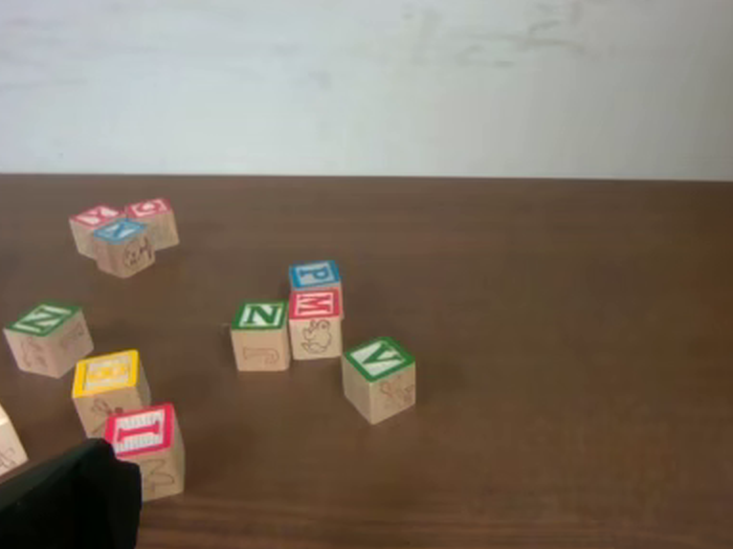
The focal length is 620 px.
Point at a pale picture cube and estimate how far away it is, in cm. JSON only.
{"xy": [50, 331], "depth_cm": 35.5}
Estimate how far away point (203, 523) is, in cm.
28.1
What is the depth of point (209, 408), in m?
0.34
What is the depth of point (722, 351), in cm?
39.4
